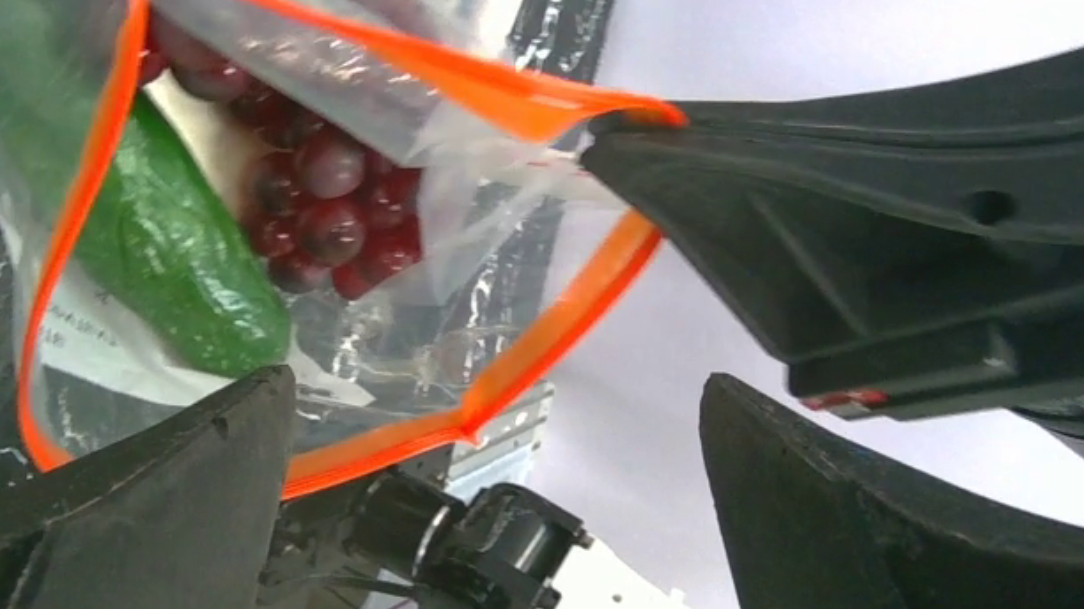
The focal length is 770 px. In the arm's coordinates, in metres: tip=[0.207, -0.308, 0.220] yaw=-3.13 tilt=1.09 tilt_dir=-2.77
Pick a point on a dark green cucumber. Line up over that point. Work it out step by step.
Dark green cucumber: at (162, 248)
Spot straight below the gripper: (104, 250)
Error right in the image ≈ 0.009 m
Error up in the image ≈ -0.001 m
Image right, in the arm's axes = (cos(yaw), sin(yaw)) = (cos(-3.13), sin(-3.13)) = (-1.000, -0.012)
Image up, in the arm's axes = (-sin(yaw), cos(yaw)) = (0.012, -1.000)
Move = error right * image right + error up * image up = 0.009 * (-1.000, -0.012) + (-0.001) * (0.012, -1.000) = (-0.009, 0.001) m
Goal = tip + move = (0.207, -0.308) + (-0.009, 0.001) = (0.198, -0.307) m
Distance to move = sqrt((-0.009)^2 + 0.001^2) = 0.009 m
Already lined up (within 0.02 m)? 0.009 < 0.02, so yes
